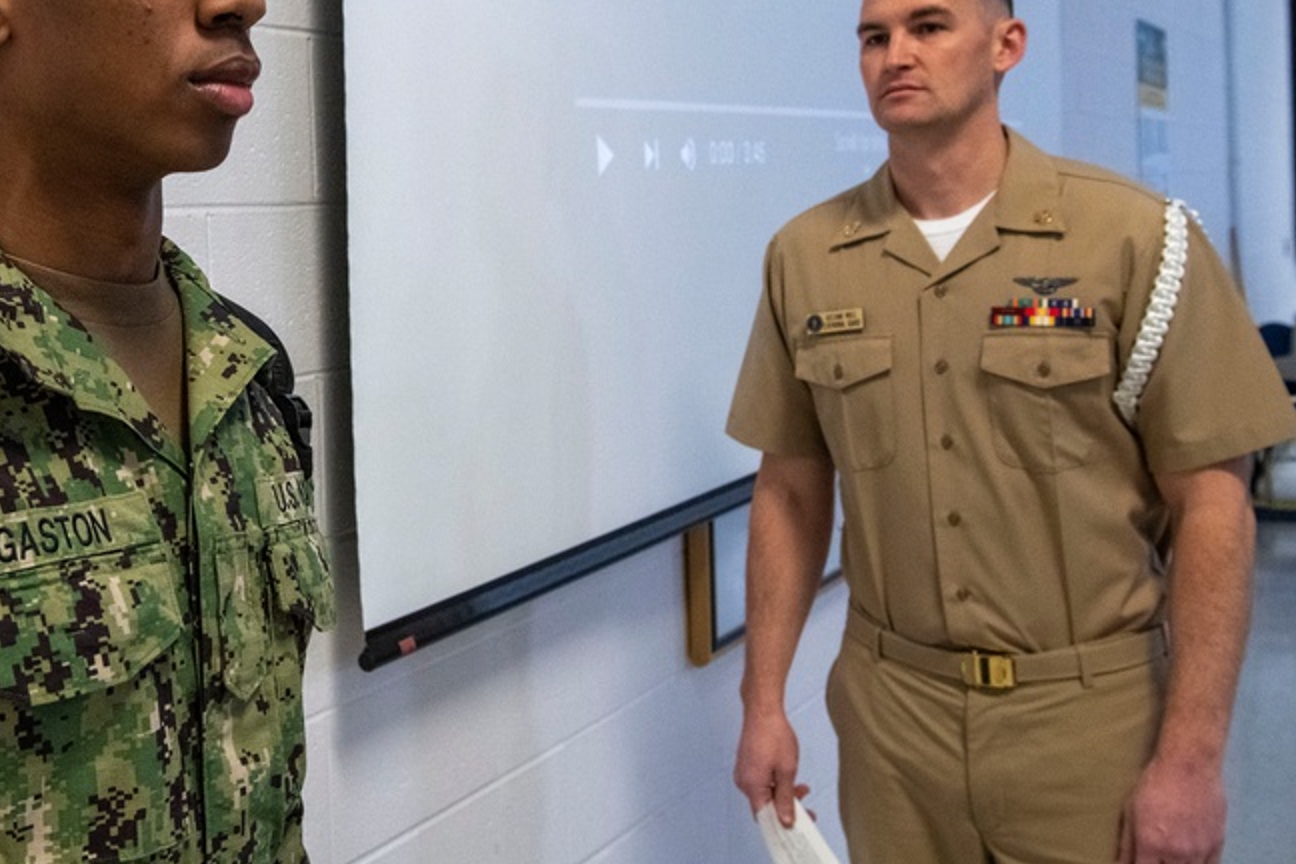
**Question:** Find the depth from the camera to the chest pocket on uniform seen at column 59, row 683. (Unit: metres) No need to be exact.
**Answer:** 1.3m

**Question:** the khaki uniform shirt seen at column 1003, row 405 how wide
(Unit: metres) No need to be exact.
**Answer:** 0.5m

